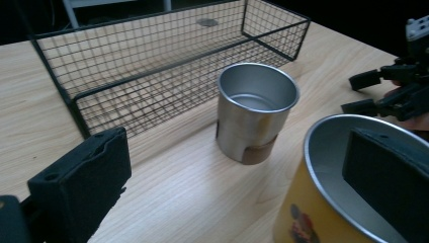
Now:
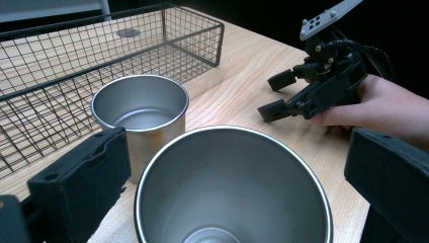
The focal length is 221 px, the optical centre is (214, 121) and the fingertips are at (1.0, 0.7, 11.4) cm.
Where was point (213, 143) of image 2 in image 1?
[341, 131]
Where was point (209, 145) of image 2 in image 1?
[338, 133]
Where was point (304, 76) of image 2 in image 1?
[392, 77]
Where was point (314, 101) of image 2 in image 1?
[414, 104]
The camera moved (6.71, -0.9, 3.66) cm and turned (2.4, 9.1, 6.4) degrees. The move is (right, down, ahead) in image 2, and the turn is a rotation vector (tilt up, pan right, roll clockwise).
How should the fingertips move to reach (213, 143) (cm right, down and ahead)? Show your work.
Same point in image 1: (341, 131)
Lens distortion: small
Without the rotation = (341, 131) rotated by (-2.4, -9.1, -6.4) degrees = (299, 128)
Disparity in x = 299 − 213 = 86 px
Pixels from centre = 299 − 214 = 85 px
Depth = (focal length × move right − pixels from centre × move ahead) / disparity = (221 × 6.71 − 85 × 3.66) / 86 = (1482.91 − 311.1) / 86 = 1171.81 / 86 = 13.6 cm
Right of the camera = (x − centre x) × depth / focal length = (213 − 214) × 13.6 / 221 = -0.1 cm
Down from the camera = (y − centre y) × depth / focal length = (143 − 121) × 13.6 / 221 = 1.4 cm
From the fingertips = (right, down, depth) − fingertips = (-0.1, 1.4, 13.6) − (1.0, 0.7, 11.4) = (-1.1, 0.7, 2.2) cm
Is that point where the fingertips would close? no
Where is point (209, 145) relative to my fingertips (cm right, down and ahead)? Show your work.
Same point in image 1: (338, 133)
Lens distortion: small
Without the rotation = (338, 133) rotated by (-2.4, -9.1, -6.4) degrees = (297, 130)
Disparity in x = 297 − 209 = 88 px
Pixels from centre = 297 − 214 = 83 px
Depth = (focal length × move right − pixels from centre × move ahead) / disparity = (221 × 6.71 − 83 × 3.66) / 88 = (1482.91 − 303.78) / 88 = 1179.13 / 88 = 13.4 cm
Right of the camera = (x − centre x) × depth / focal length = (209 − 214) × 13.4 / 221 = -0.3 cm
Down from the camera = (y − centre y) × depth / focal length = (145 − 121) × 13.4 / 221 = 1.5 cm
From the fingertips = (right, down, depth) − fingertips = (-0.3, 1.5, 13.4) − (1.0, 0.7, 11.4) = (-1.3, 0.8, 2.0) cm
Is that point where the fingertips would close? no
